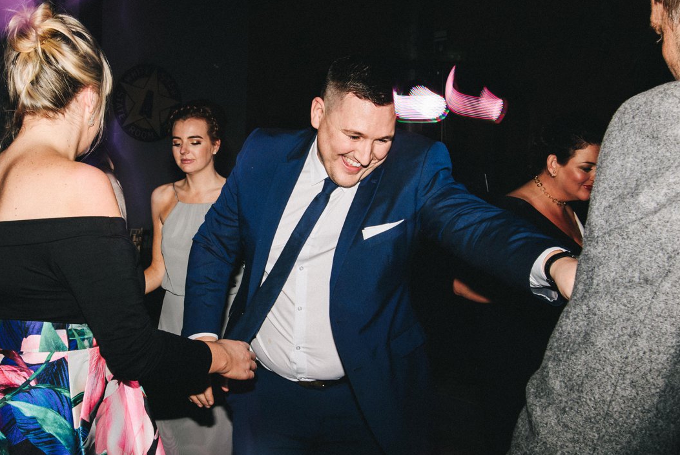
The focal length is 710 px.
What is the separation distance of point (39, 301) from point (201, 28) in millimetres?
7396

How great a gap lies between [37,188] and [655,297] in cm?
115

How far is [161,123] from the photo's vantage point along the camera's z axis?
7863mm

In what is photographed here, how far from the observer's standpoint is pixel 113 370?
4.84ft

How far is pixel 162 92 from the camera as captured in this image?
311 inches

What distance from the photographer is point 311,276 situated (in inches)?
77.6

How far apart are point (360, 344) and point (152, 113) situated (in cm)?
648

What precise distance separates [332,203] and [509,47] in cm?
463

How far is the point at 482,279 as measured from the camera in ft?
8.14

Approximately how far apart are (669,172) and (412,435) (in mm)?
1324

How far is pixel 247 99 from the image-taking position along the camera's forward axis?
28.5 feet

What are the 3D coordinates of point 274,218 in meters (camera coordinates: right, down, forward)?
(-0.19, -0.03, 2.04)

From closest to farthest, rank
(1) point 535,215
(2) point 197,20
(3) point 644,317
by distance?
(3) point 644,317
(1) point 535,215
(2) point 197,20

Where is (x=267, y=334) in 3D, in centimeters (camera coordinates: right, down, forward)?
(-21, 31, 202)

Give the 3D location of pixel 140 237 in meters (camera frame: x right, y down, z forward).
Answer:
(-1.62, 0.08, 5.60)

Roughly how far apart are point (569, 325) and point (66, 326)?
105cm

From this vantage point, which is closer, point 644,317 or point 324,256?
point 644,317

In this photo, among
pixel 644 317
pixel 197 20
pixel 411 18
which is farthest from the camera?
pixel 197 20

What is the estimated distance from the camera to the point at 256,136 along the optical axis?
221 centimetres

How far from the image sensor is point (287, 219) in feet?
6.72

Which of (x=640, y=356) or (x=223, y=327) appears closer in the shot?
(x=640, y=356)

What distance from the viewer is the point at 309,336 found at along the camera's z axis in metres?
1.95

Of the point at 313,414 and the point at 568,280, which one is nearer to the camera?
the point at 568,280
